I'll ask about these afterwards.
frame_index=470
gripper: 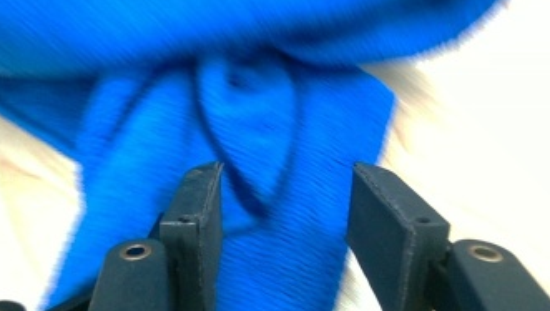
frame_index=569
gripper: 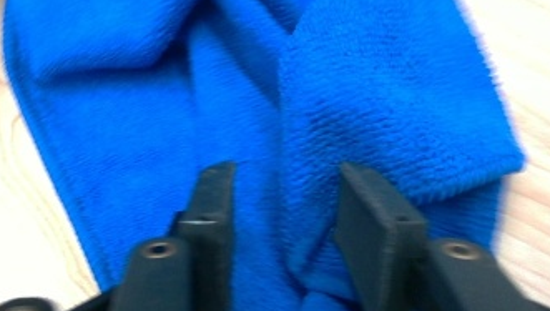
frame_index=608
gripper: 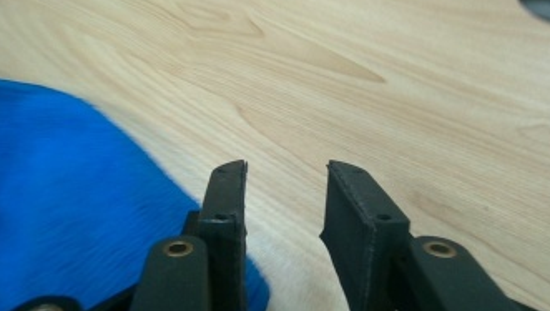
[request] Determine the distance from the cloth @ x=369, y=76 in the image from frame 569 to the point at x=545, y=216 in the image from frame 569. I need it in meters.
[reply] Measured in 3D, the distance from the cloth @ x=369, y=76 in the image from frame 569 to the point at x=545, y=216 in the image from frame 569 is 0.081 metres.
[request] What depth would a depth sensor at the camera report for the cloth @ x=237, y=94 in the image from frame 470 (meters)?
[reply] The scene depth at the cloth @ x=237, y=94 in the image from frame 470 is 0.120 metres.
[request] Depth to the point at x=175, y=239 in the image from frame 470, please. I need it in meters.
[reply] Seen from the camera, the point at x=175, y=239 in the image from frame 470 lies at a depth of 0.066 metres.
